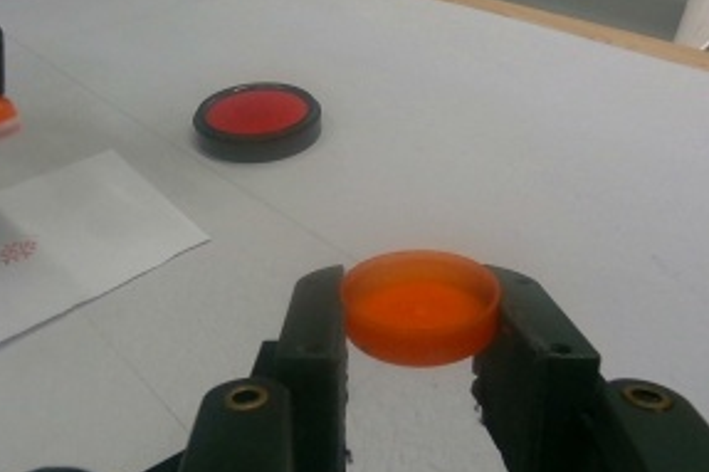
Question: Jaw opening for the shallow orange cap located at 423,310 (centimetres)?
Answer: 2.6 centimetres

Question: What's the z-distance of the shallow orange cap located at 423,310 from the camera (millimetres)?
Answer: 94 millimetres

